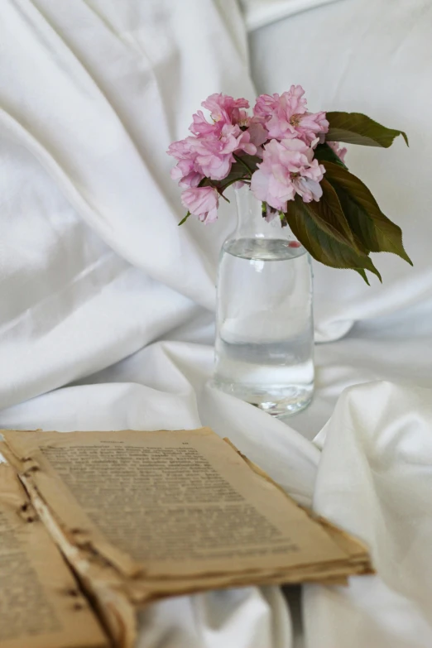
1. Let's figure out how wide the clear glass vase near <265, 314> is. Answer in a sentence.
I'd say 7.2 cm.
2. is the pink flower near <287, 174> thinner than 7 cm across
Yes.
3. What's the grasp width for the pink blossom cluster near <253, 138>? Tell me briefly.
10.9 cm
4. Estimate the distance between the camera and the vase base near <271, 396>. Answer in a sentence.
I'd say 88.9 cm.
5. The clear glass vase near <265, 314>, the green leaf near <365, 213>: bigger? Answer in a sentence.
The clear glass vase wins.
